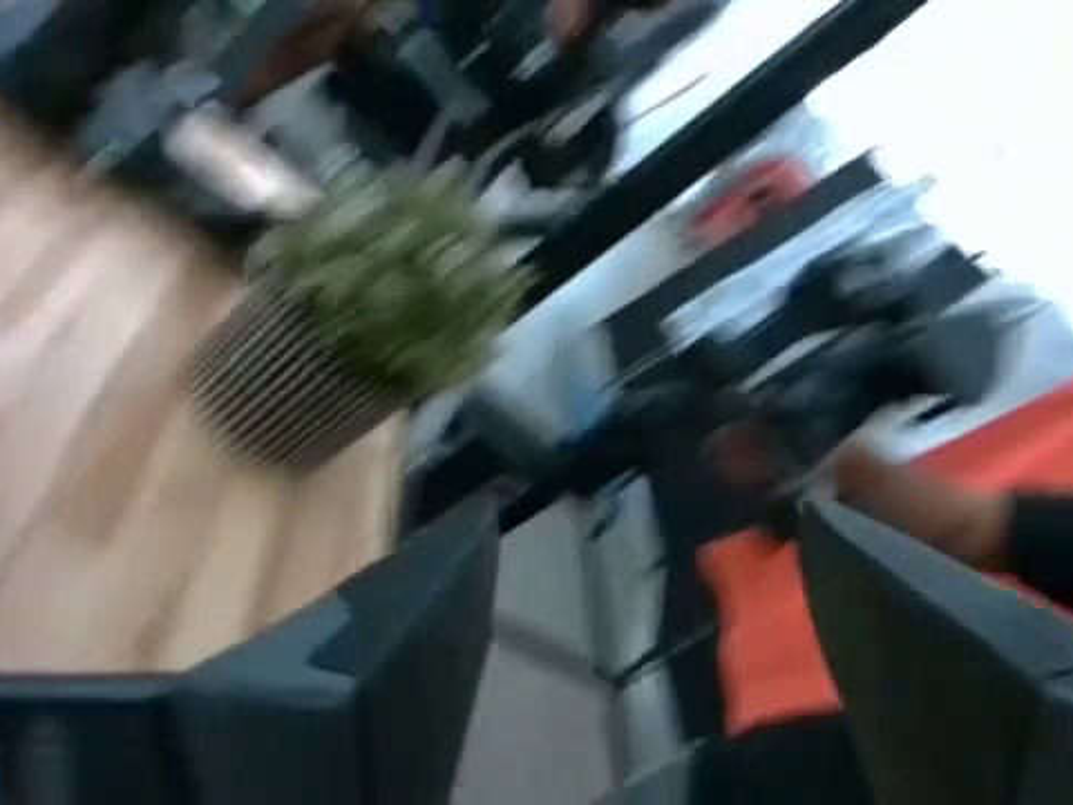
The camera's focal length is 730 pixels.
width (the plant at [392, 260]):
0.151 metres.
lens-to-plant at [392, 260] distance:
0.444 metres.
